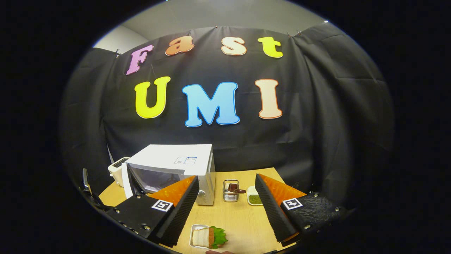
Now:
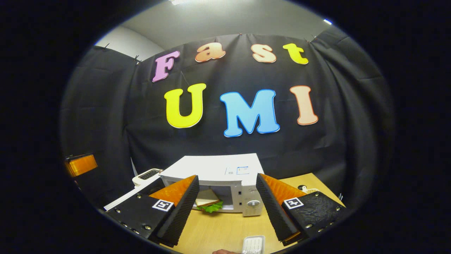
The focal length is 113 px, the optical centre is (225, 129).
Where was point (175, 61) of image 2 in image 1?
[148, 54]
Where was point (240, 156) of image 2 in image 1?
[196, 146]
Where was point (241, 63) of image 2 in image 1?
[208, 56]
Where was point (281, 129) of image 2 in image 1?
[241, 122]
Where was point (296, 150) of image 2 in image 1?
[256, 143]
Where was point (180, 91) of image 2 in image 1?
[148, 83]
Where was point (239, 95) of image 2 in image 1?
[201, 87]
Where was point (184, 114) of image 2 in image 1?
[150, 105]
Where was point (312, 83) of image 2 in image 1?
[281, 77]
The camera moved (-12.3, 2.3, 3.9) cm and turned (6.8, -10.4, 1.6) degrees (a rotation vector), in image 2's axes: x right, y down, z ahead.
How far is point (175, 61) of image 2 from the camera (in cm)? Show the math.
Same point in image 1: (148, 54)
Lens distortion: too large to triangulate
Estimated depth ≈ 68.7 cm
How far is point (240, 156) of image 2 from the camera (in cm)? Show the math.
Same point in image 1: (196, 146)
Lens distortion: too large to triangulate
Estimated depth ≈ 55.8 cm
